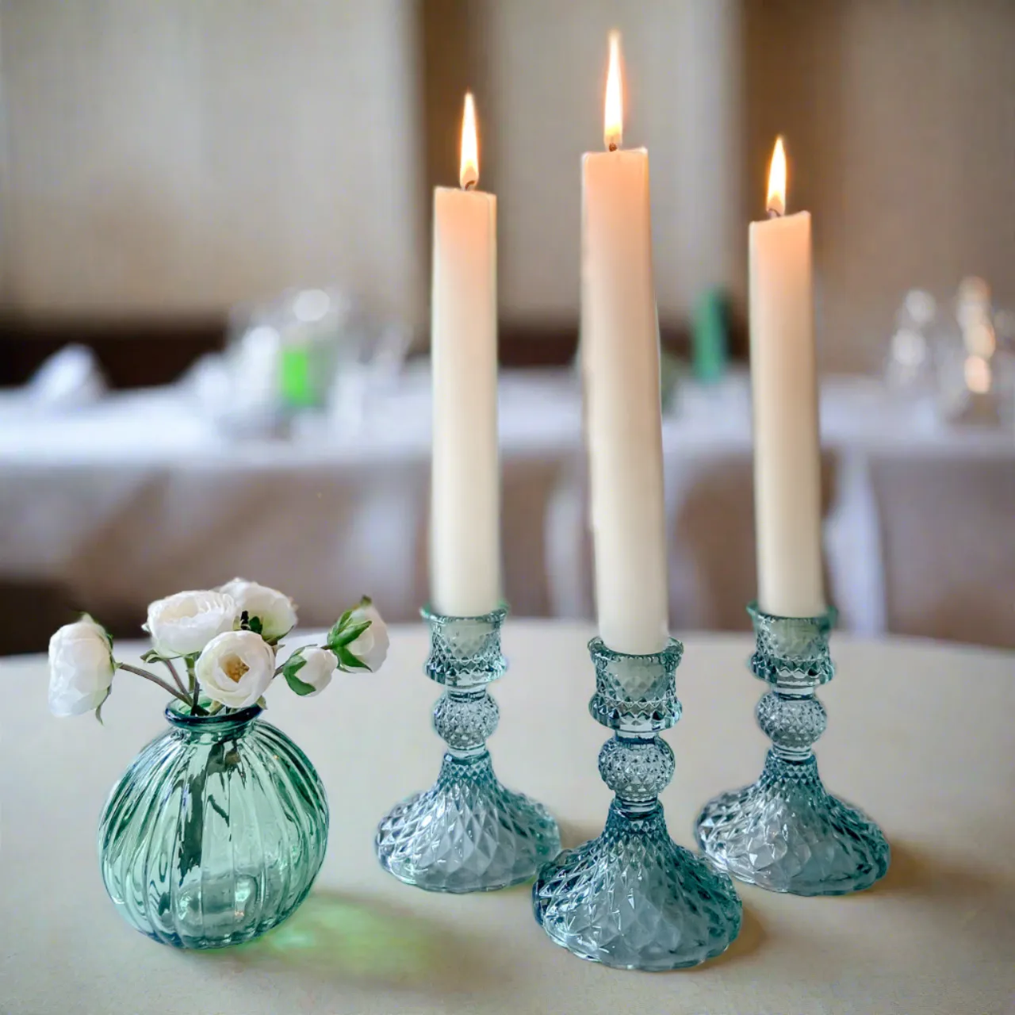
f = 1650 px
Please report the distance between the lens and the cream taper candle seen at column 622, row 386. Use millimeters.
552
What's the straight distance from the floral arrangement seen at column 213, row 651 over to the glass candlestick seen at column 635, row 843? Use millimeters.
165
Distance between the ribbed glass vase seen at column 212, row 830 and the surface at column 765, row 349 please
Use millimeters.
267
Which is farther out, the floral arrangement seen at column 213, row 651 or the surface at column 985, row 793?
surface at column 985, row 793
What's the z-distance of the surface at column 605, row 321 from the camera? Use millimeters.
551
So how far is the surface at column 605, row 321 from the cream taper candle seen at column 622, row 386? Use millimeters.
22
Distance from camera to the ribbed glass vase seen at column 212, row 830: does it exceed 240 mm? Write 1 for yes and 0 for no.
1
